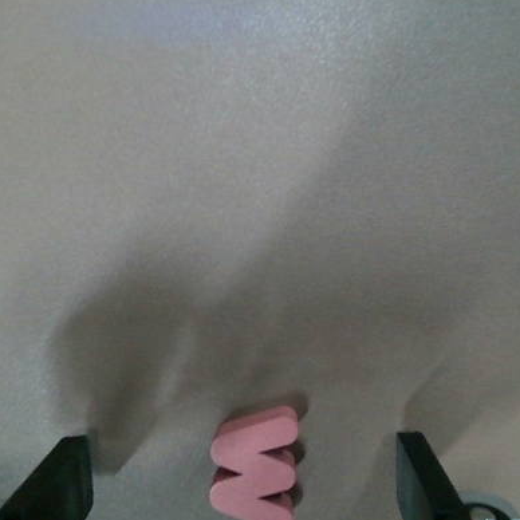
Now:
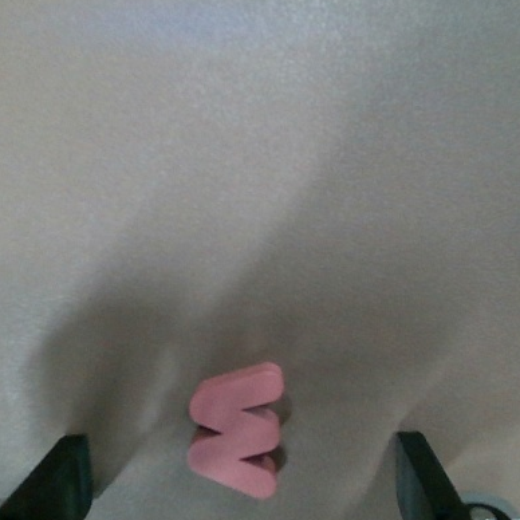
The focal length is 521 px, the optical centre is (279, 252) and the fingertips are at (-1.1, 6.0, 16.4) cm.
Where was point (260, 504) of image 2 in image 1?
out of view
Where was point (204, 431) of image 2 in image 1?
[225, 472]
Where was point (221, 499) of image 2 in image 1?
out of view
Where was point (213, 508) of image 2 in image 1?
out of view
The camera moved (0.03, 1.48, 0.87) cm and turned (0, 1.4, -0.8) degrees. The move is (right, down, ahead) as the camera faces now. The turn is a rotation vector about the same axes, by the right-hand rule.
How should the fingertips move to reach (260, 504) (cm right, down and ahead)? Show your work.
In image 1: out of view, so can't triangulate
Depth ~ 14.9 cm
Right of the camera = (x - centre x) * depth / focal length = (260 - 279) * 14.9 / 521 = -0.5 cm
Down from the camera = (y - centre y) * depth / focal length = (504 - 252) * 14.9 / 521 = 7.2 cm
Offset = (right, down, depth) - fingertips = (-0.5, 7.2, 14.9) - (-1.1, 6.0, 16.4) = (0.6, 1.2, -1.5) cm
Would the fingertips close on that exact spot? maybe
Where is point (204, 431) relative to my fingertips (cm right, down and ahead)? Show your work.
In image 1: (225, 472)
Lens distortion: small
Without the rotation = (225, 472) rotated by (0, -1.4, 0.8) degrees = (209, 472)
Shift in y = 472 - 431 = 41 px
Pixels from centre = 472 - 252 = 220 px
Depth = (focal length * move down - pixels from centre * move ahead) / shift = (521 * 1.48 - 220 * 0.87) / 41 = (771.08 - 191.4) / 41 = 579.68 / 41 = 14.1 cm
Right of the camera = (x - centre x) * depth / focal length = (204 - 279) * 14.1 / 521 = -2.0 cm
Down from the camera = (y - centre y) * depth / focal length = (431 - 252) * 14.1 / 521 = 4.8 cm
Offset = (right, down, depth) - fingertips = (-2.0, 4.8, 14.1) - (-1.1, 6.0, 16.4) = (-0.9, -1.2, -2.3) cm
Would the fingertips close on that exact spot? maybe
